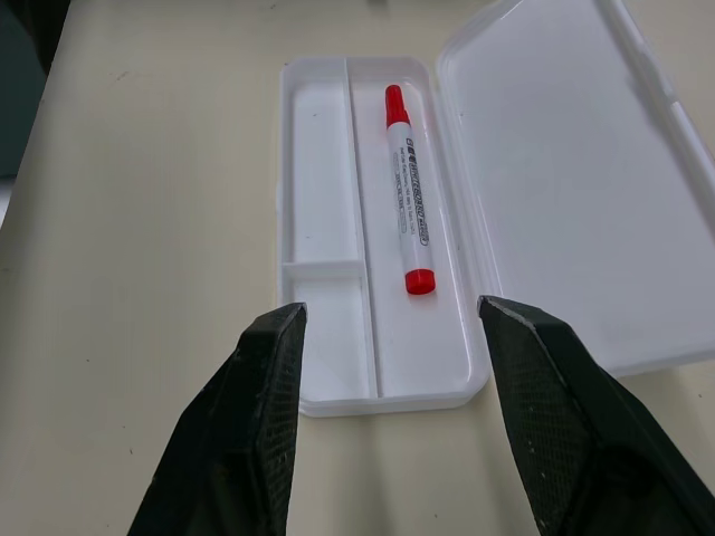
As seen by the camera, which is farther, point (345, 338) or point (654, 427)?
point (345, 338)

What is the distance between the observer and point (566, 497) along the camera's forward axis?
65 mm

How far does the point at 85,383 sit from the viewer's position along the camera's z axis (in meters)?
0.19

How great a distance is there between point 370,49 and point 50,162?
7.68 inches

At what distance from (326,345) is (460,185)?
0.346ft

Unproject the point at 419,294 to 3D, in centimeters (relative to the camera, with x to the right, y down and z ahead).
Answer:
(3.2, 1.3, 20.6)

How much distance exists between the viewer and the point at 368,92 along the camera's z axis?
0.26 m

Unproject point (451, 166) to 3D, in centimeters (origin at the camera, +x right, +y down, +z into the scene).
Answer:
(5.3, -5.3, 23.1)

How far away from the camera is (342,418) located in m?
0.18

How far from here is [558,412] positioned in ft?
0.22

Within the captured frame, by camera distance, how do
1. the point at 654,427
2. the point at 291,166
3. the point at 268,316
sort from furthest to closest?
the point at 291,166 > the point at 268,316 > the point at 654,427

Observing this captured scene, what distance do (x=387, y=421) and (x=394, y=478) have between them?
2.2cm

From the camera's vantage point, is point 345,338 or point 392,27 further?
point 392,27

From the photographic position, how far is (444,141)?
0.24 m

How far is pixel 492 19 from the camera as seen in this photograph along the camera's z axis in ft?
0.78

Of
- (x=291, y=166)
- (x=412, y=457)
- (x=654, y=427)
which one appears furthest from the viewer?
(x=291, y=166)

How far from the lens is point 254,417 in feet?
0.21

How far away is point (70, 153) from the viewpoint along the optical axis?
23.9 centimetres

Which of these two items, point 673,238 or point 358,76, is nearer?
point 673,238

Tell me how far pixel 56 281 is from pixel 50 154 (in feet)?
0.26

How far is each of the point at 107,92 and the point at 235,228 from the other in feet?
0.41

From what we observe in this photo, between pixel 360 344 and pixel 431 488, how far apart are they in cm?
6.5

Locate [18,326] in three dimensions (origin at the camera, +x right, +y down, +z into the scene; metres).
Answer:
(-0.152, 0.027, 0.199)
